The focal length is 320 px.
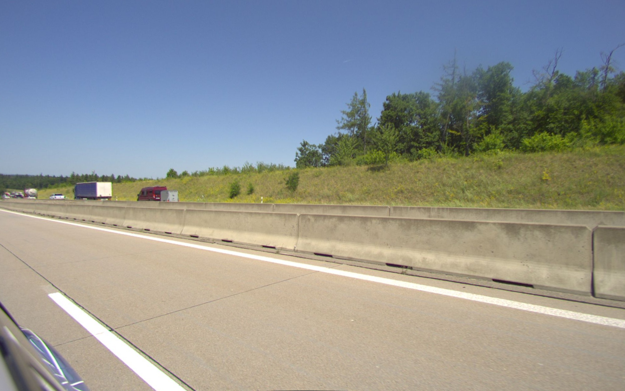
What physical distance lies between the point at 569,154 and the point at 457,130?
1399 inches

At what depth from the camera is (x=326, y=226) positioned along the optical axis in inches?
317

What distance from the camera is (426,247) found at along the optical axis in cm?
638

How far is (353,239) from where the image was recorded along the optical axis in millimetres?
7506

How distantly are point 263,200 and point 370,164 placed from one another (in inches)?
625

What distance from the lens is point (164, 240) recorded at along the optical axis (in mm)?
11557

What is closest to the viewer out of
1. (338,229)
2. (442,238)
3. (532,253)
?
(532,253)

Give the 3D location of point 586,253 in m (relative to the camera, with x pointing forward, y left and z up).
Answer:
(4.82, -4.14, -0.86)

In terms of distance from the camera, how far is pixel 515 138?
53457mm

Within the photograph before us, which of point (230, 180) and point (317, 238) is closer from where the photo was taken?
point (317, 238)

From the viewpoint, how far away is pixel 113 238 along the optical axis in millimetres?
12263

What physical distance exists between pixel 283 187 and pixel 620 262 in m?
44.3

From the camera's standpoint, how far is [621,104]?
4142 centimetres

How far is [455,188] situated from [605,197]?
10698mm

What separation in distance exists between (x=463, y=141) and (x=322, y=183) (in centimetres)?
2543

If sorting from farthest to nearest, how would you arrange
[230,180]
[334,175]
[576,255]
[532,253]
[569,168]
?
[230,180] > [334,175] > [569,168] > [532,253] > [576,255]

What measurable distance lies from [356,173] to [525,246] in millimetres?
37710

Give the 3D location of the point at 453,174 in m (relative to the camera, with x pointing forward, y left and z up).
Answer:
(33.49, -15.04, 1.98)

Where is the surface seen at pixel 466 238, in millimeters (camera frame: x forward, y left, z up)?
(5944, -2903, -775)

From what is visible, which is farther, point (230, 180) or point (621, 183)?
point (230, 180)

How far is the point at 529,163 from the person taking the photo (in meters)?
30.2

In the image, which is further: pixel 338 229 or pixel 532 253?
pixel 338 229

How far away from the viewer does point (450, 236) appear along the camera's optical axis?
240 inches
